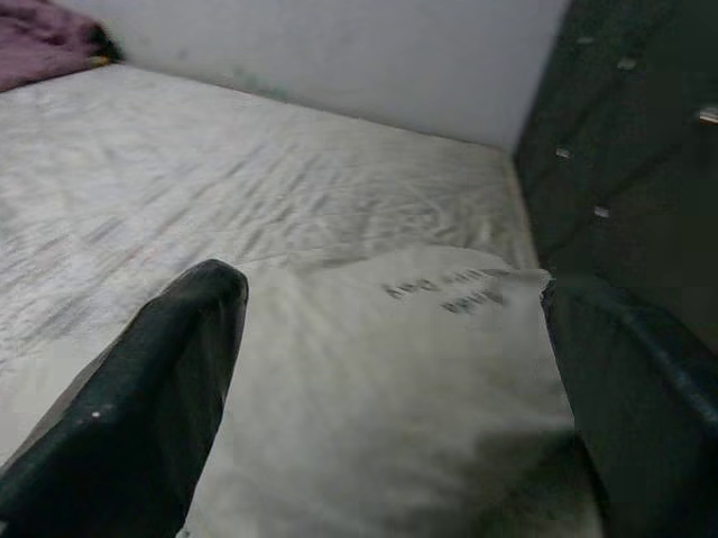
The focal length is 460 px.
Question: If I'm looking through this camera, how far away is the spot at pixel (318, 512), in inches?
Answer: The depth is 11.5 in.

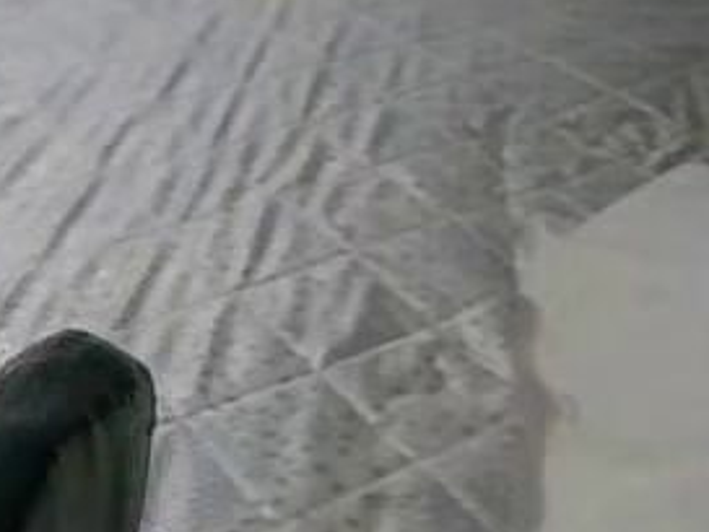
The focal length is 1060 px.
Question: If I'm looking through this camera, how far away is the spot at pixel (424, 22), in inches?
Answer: The depth is 44.1 in.

